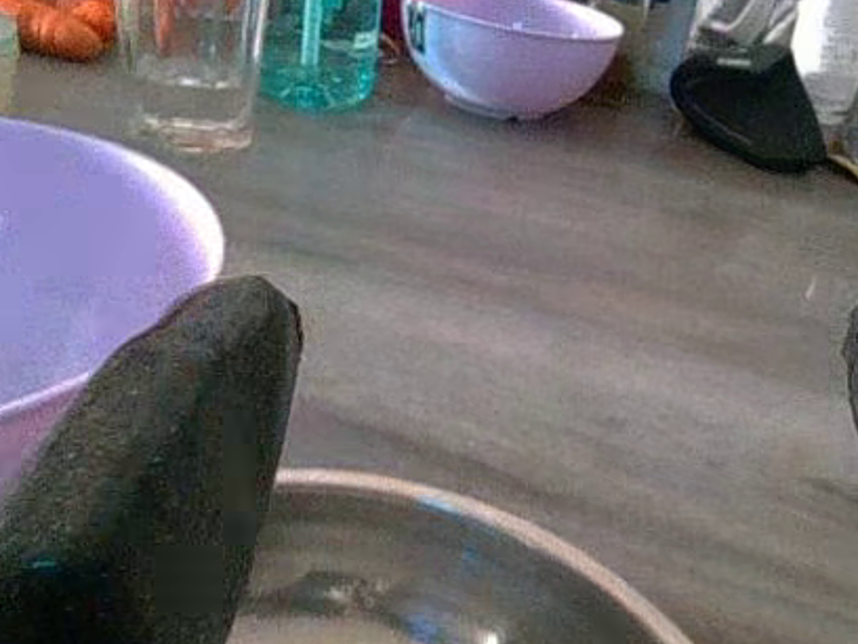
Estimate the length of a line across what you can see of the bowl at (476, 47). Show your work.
Actual span: about 12.1 cm
Opposite edges: (405, 34), (603, 70)
Span in pixels = sqrt((603 - 405)^2 + (70 - 34)^2) = 201 px
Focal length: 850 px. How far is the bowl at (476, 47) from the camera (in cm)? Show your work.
Depth = focal length * actual span / span in pixels = 850 * 12.1 / 201 = 51.2 cm
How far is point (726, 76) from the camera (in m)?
0.554
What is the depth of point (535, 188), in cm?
44.1
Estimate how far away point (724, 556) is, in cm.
22.9
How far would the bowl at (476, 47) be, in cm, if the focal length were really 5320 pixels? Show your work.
Depth = focal length * actual span / span in pixels = 5320 * 12.1 / 201 = 320.3 cm
